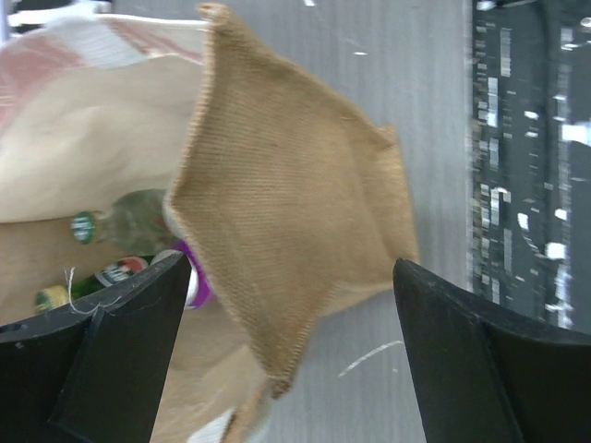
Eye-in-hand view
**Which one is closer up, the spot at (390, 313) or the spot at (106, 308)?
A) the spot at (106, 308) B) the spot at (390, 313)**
A)

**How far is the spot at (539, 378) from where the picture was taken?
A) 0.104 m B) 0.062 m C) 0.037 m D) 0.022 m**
B)

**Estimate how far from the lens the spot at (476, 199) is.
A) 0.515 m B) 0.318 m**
B)

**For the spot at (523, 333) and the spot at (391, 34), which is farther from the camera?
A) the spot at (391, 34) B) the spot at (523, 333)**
A)

